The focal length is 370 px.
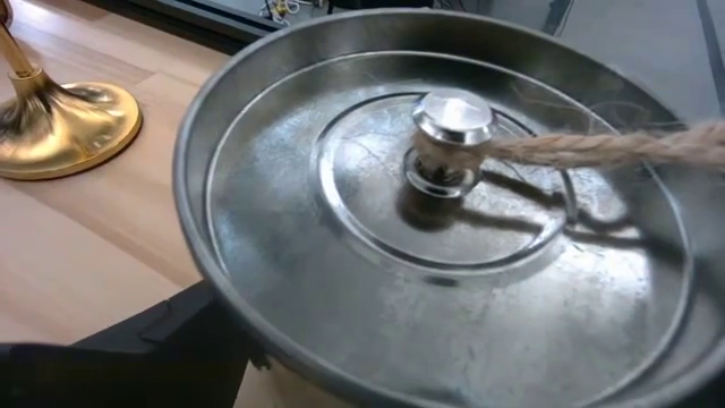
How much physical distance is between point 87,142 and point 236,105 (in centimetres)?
10.1

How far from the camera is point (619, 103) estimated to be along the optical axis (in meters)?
0.111

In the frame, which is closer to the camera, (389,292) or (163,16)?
(389,292)

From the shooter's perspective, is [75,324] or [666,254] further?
[75,324]

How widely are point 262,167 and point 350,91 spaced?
0.043 m

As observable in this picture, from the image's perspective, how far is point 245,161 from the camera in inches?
3.92

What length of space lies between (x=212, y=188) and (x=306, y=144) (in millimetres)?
30

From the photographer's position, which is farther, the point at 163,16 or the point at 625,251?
the point at 163,16

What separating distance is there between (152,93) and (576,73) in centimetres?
20.0

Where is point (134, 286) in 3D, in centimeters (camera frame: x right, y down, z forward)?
(-7.9, 2.8, 12.8)

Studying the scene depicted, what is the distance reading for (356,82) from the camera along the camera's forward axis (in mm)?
125

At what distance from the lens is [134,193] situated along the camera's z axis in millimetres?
154

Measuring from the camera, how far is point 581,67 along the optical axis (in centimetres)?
11.7

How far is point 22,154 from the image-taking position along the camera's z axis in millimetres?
153

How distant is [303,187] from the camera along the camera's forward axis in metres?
0.098

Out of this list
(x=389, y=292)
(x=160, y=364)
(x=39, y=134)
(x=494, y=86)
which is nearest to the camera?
(x=160, y=364)

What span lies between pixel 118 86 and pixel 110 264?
0.116 meters

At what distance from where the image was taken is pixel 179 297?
2.98 inches

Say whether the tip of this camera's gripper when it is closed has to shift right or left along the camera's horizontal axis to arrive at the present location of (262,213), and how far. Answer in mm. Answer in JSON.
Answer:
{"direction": "left", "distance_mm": 35}

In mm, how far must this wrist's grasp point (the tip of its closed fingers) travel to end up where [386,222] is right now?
22

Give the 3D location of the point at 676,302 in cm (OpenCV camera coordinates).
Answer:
(7.1, 2.2, 8.1)

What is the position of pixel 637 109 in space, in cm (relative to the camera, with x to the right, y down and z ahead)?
(8.2, -2.9, 10.7)

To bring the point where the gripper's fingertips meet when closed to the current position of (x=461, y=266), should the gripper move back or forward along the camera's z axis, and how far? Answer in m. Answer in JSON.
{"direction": "back", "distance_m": 0.023}

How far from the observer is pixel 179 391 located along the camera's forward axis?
6.3 cm

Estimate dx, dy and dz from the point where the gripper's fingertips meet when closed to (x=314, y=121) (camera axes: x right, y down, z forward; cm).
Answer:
(-2.5, -4.4, 0.4)

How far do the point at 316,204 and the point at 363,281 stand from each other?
0.080 feet

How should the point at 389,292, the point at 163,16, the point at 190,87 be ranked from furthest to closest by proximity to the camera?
the point at 163,16, the point at 190,87, the point at 389,292
